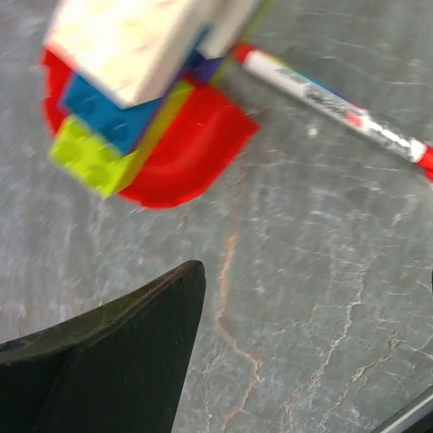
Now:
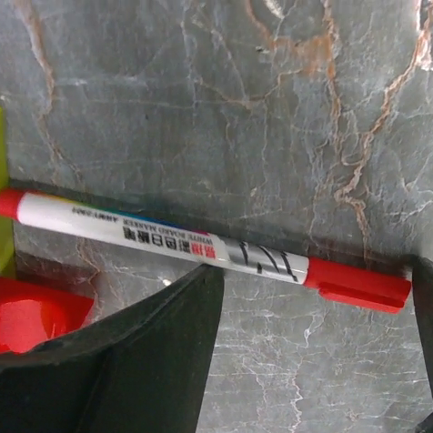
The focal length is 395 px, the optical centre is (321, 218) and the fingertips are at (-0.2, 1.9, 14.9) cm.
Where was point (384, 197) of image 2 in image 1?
out of view
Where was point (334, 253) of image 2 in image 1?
out of view
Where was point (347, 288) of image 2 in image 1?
out of view
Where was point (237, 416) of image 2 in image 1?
[293, 311]
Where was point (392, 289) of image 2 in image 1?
out of view
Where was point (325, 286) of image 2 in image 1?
[430, 170]
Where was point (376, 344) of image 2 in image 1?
out of view
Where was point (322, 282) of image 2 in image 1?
[429, 167]
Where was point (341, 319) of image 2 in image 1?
[429, 210]
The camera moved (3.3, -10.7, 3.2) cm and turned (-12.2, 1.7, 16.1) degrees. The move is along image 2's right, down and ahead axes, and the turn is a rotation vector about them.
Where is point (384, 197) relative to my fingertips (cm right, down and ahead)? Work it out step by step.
Same point in image 1: out of view, so can't triangulate
Depth ≈ 13.1 cm
Right of the camera = (x - centre x) * depth / focal length = (384 - 321) * 13.1 / 395 = 2.1 cm
Down from the camera = (y - centre y) * depth / focal length = (197 - 218) * 13.1 / 395 = -0.7 cm
Offset = (right, down, depth) - fingertips = (2.1, -0.7, 13.1) - (-0.2, 1.9, 14.9) = (2.3, -2.6, -1.8) cm
Between the fingers? no
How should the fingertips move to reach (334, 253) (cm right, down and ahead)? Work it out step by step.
Same point in image 1: out of view, so can't triangulate
Depth ≈ 14.7 cm
Right of the camera = (x - centre x) * depth / focal length = (334 - 321) * 14.7 / 395 = 0.5 cm
Down from the camera = (y - centre y) * depth / focal length = (253 - 218) * 14.7 / 395 = 1.3 cm
Offset = (right, down, depth) - fingertips = (0.5, 1.3, 14.7) - (-0.2, 1.9, 14.9) = (0.7, -0.6, -0.2) cm
Between the fingers? yes
